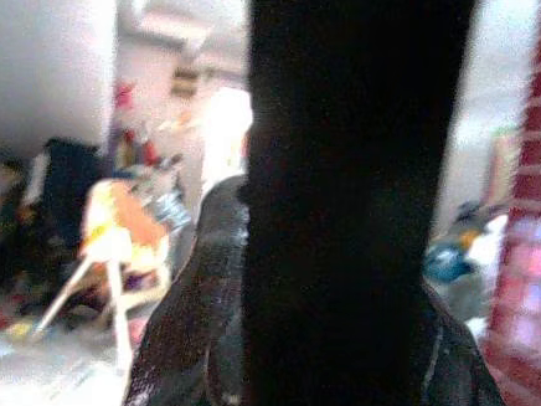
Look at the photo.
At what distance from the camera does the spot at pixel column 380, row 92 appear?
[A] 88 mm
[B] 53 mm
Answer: B
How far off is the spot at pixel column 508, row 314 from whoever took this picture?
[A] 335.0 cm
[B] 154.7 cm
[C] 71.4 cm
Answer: C
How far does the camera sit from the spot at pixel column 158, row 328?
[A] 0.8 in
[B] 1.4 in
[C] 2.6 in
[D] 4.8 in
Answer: C
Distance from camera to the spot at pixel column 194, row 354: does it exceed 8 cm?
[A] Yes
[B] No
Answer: B
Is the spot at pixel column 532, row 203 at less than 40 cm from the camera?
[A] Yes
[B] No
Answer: B
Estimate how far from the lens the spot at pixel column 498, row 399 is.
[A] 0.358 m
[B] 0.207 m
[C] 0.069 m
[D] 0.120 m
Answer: C
